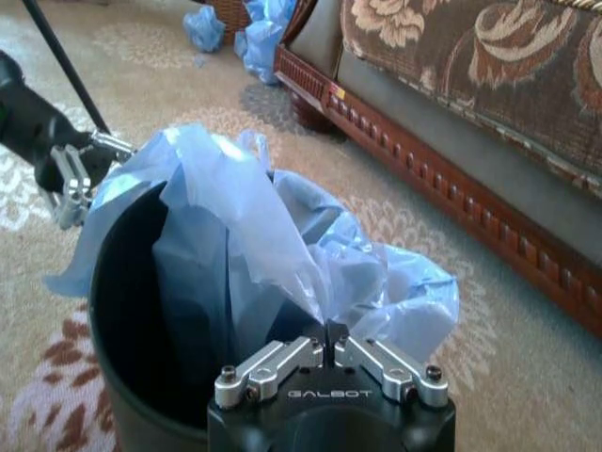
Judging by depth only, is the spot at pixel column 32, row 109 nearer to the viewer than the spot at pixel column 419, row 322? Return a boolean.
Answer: False
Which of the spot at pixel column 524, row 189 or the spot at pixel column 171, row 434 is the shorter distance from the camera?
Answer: spot at pixel column 171, row 434
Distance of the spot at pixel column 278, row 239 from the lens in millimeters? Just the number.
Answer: 228
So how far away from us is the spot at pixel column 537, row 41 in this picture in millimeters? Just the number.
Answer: 477
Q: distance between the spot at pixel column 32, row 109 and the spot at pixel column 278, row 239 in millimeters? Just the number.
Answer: 272
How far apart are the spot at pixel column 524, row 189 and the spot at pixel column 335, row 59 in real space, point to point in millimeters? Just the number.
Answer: 528
